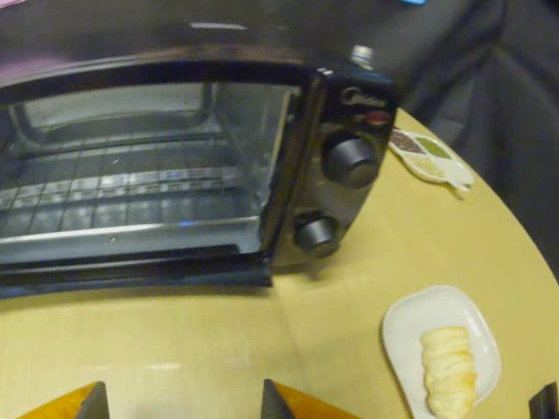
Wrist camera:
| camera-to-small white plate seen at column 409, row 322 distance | 28.0 centimeters. |
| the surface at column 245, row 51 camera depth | 17.2 centimeters. |
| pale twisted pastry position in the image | column 448, row 372 |
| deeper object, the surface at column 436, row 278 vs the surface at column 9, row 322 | The surface at column 436, row 278. |
